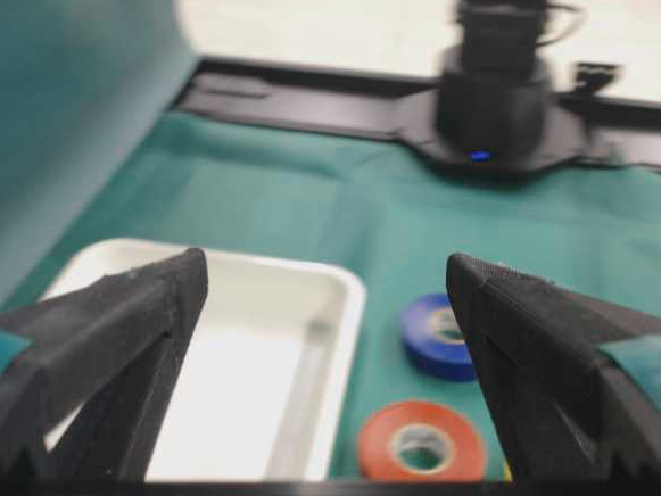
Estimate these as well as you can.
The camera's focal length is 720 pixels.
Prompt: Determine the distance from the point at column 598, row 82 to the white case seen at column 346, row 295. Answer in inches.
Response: 21.6

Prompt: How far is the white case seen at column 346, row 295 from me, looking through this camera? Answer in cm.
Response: 54.5

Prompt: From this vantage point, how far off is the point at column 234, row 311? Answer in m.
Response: 0.569

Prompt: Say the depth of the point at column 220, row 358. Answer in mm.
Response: 528

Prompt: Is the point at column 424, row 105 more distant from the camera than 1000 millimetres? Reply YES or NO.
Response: NO.

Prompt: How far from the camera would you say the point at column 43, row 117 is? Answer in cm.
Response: 64.3

